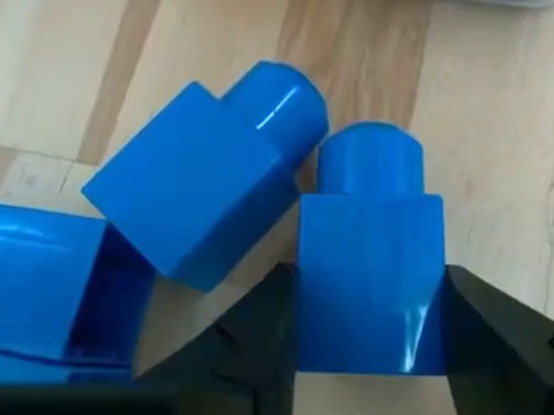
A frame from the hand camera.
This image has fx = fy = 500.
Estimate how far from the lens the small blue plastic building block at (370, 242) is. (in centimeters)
Roughly 10.2 centimeters from the viewpoint.
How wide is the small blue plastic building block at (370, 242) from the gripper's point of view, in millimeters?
The small blue plastic building block at (370, 242): about 30 millimeters.
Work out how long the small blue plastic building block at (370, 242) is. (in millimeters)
Around 54 millimeters, longest side.
